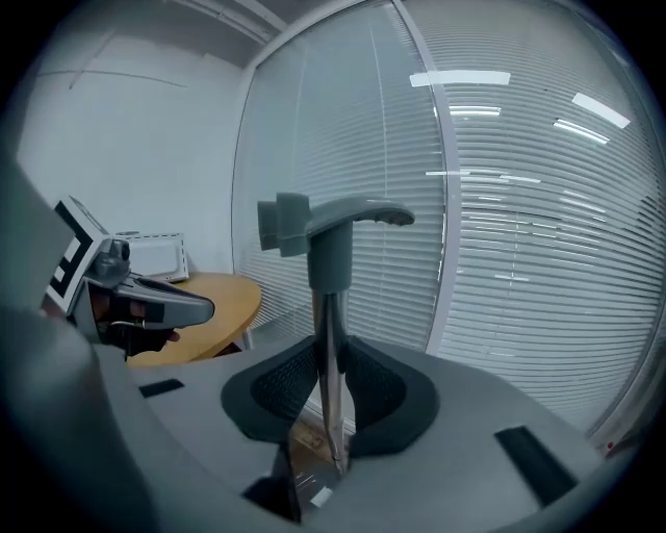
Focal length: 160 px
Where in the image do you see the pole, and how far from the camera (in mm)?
<328, 345>, 92 mm
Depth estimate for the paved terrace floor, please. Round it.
Paved terrace floor not visible
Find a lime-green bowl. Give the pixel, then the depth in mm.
Not visible
